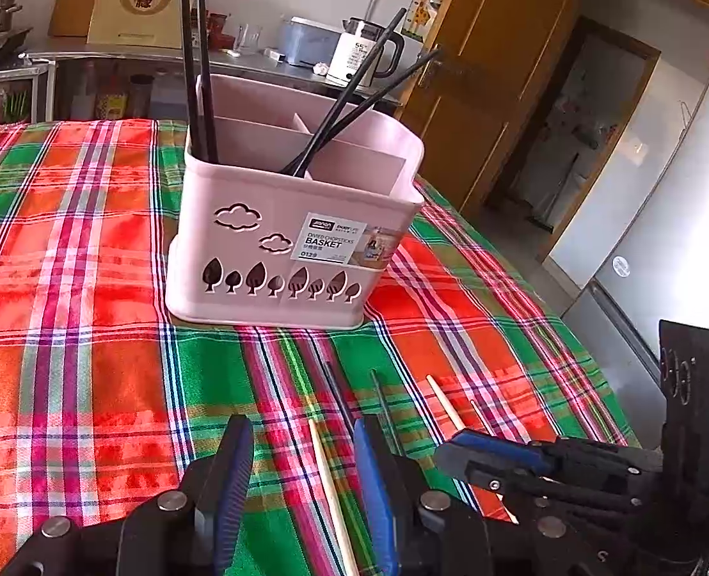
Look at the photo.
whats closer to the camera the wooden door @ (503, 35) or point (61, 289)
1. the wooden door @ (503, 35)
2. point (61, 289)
2

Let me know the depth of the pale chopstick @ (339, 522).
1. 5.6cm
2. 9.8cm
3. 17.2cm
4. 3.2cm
3

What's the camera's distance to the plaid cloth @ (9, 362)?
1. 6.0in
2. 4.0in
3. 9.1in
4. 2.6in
1

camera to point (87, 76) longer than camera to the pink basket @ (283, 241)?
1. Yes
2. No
1

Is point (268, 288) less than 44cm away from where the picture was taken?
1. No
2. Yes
2

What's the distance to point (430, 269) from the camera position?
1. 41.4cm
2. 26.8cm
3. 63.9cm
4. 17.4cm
1

